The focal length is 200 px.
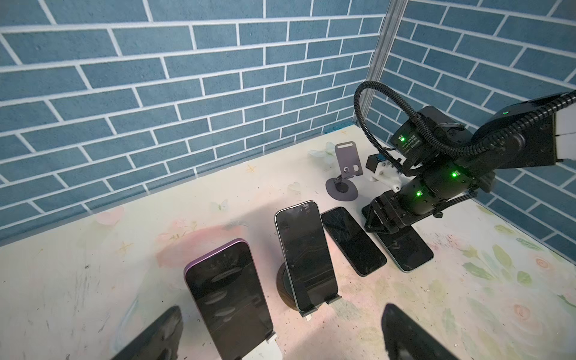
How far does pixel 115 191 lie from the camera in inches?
18.37

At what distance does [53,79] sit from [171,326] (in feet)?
1.454

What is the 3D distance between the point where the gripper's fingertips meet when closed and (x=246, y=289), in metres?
0.157

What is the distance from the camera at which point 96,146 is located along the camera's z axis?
0.395 m

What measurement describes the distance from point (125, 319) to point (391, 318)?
39.4cm

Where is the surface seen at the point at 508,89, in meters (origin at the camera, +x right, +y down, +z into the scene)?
(0.508, -0.217, 0.451)

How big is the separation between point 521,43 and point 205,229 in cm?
74.6

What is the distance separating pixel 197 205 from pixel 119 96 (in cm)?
23.9

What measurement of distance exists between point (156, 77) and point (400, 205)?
503 millimetres

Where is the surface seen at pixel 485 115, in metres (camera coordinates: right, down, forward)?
(0.501, -0.179, 0.495)

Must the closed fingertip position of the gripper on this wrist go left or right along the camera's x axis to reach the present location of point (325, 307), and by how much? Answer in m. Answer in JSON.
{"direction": "right", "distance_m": 0.074}

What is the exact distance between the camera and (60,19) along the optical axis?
28.4 cm

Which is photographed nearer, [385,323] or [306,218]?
[385,323]

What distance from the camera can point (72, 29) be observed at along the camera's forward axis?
0.295 meters

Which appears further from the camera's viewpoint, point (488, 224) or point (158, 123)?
point (488, 224)

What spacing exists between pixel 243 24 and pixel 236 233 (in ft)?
1.291

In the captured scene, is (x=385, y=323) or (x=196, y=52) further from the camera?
(x=196, y=52)

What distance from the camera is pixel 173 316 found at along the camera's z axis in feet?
0.279

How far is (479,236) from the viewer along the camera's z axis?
0.460 m

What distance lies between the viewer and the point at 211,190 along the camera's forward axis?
0.495 metres

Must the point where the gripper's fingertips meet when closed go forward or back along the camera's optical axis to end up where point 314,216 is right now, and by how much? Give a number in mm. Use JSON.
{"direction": "forward", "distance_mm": 208}

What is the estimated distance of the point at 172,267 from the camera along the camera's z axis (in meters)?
0.370

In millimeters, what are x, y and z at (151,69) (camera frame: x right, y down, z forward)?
(-237, -211, 367)

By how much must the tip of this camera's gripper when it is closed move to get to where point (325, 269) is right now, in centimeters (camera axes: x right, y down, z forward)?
(6.6, 5.9, 21.2)

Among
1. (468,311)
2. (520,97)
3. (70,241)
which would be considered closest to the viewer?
(468,311)

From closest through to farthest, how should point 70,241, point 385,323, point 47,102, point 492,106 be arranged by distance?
point 385,323
point 47,102
point 70,241
point 492,106

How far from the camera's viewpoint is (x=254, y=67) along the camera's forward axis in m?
0.459
